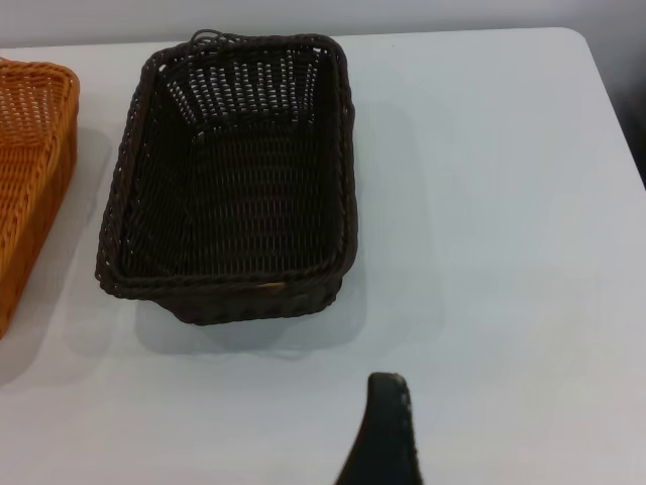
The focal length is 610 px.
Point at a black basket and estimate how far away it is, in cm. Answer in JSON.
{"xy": [238, 172], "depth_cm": 59.0}
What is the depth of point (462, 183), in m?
0.582
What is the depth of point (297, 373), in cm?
48.7
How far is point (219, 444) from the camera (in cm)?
46.0
